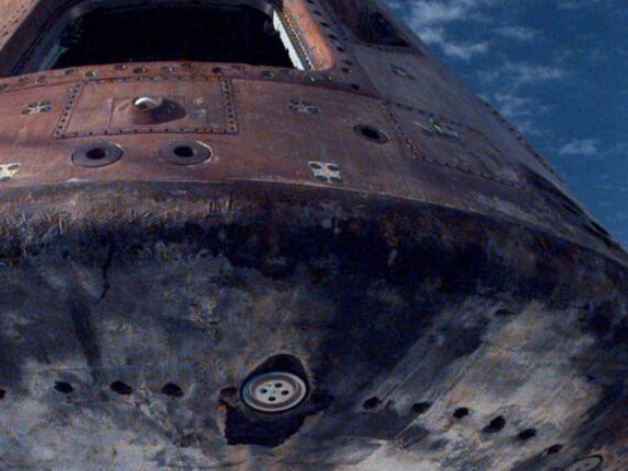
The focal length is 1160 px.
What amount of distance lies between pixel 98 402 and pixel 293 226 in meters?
0.84

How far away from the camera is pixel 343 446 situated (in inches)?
134

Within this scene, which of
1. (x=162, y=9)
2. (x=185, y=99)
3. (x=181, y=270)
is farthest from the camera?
(x=162, y=9)

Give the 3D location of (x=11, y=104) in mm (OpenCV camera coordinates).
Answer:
(-854, -372, 3233)

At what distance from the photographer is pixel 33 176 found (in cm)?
277

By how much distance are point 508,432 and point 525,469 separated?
30 centimetres

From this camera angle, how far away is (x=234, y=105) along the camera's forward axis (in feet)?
10.3

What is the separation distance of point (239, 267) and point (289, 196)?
0.20 m

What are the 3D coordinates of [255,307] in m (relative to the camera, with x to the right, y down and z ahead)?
(-0.14, 0.17, 2.80)

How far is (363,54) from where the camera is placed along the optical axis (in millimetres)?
3869

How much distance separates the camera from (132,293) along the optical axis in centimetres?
271

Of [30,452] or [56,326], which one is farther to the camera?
[30,452]

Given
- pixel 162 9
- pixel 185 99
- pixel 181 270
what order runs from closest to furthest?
pixel 181 270
pixel 185 99
pixel 162 9

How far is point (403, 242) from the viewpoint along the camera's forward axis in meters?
2.74

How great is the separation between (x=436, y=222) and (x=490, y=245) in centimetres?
15

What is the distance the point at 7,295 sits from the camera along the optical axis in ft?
8.82

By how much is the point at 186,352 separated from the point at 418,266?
0.63m

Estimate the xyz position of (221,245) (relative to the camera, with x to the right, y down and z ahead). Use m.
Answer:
(-0.21, 0.02, 2.63)

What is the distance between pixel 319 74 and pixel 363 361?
3.12ft

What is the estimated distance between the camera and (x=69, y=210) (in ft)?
8.55

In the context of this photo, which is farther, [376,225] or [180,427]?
[180,427]

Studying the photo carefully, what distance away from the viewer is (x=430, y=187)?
9.72ft

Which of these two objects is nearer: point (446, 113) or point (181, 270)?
point (181, 270)
